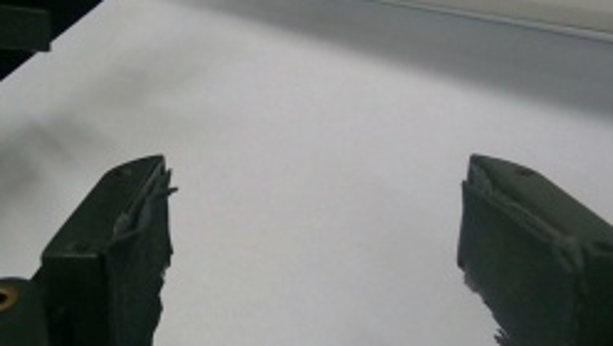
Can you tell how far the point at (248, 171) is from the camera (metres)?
The camera is 0.265 metres from the point at (248, 171).
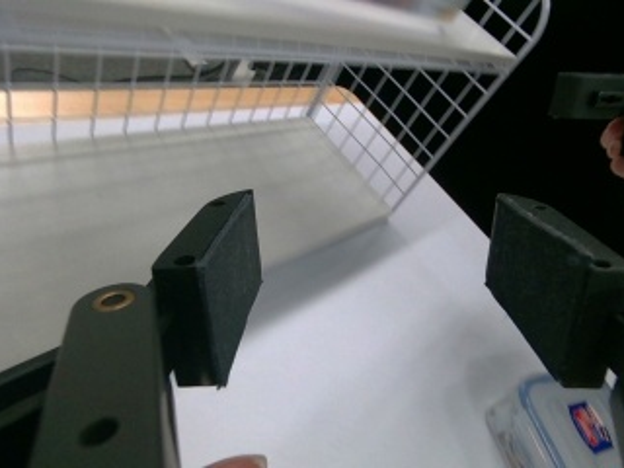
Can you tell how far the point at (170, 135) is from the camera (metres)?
The camera is 0.373 metres from the point at (170, 135).
